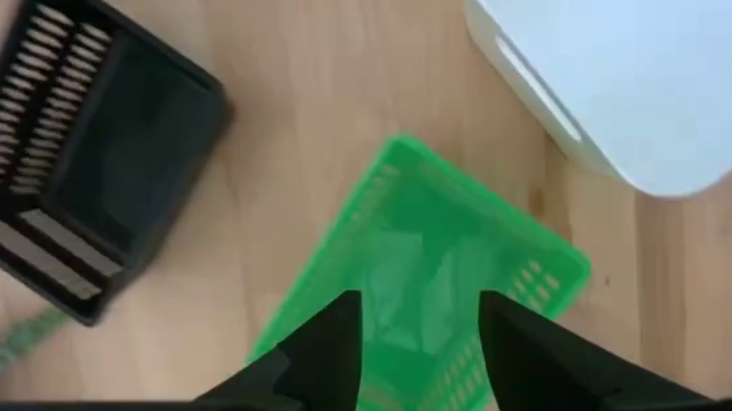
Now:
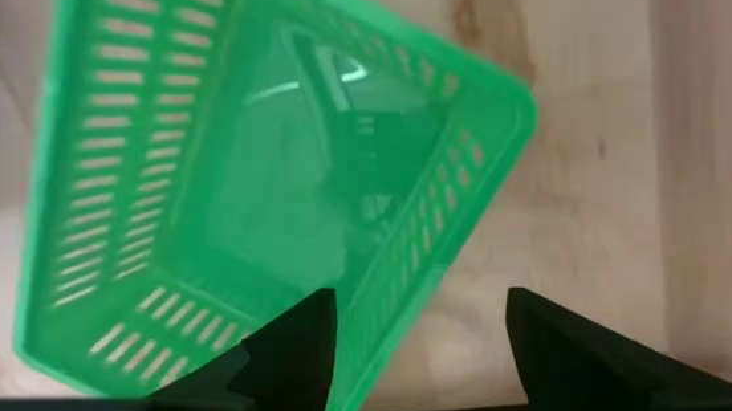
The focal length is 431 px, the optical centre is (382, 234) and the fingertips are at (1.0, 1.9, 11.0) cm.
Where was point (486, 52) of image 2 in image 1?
[547, 221]
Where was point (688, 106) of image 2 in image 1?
[656, 263]
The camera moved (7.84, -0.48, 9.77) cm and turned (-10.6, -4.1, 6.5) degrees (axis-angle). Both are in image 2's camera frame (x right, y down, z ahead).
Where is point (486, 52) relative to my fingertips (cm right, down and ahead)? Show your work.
Match in image 1: (547, 221)
Lens distortion: small
With the camera's turn undone = (547, 221) rotated by (10.6, 4.1, -6.5) degrees = (581, 116)
Disparity in x = 581 - 486 = 95 px
Pixels from centre = 581 - 382 = 199 px
Depth = (focal length * move right - pixels from centre * move ahead) / disparity = (431 * 7.84 - 199 * 9.77) / 95 = (3379.04 - 1944.23) / 95 = 1434.81 / 95 = 15.1 cm
Right of the camera = (x - centre x) * depth / focal length = (486 - 382) * 15.1 / 431 = 3.6 cm
Down from the camera = (y - centre y) * depth / focal length = (52 - 234) * 15.1 / 431 = -6.4 cm
Offset = (right, down, depth) - fingertips = (3.6, -6.4, 15.1) - (1.0, 1.9, 11.0) = (2.6, -8.3, 4.1) cm
If I closed now, would that point be between the fingertips? no
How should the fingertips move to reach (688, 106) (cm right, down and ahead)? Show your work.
Match in image 1: (656, 263)
Lens distortion: small
With the camera's turn undone = (656, 263) rotated by (10.6, 4.1, -6.5) degrees = (702, 147)
Disparity in y = 147 - 106 = 41 px
Pixels from centre = 147 - 234 = -87 px
Depth = (focal length * move down - pixels from centre * move ahead) / disparity = (431 * (-0.48) - (-87) * 9.77) / 41 = (-206.88 - (-849.99)) / 41 = 643.11 / 41 = 15.7 cm
Right of the camera: about 11.3 cm
Down from the camera: about -4.7 cm
Offset = (right, down, depth) - fingertips = (11.3, -4.7, 15.7) - (1.0, 1.9, 11.0) = (10.3, -6.6, 4.7) cm
If I closed now, would that point be between the fingertips? no
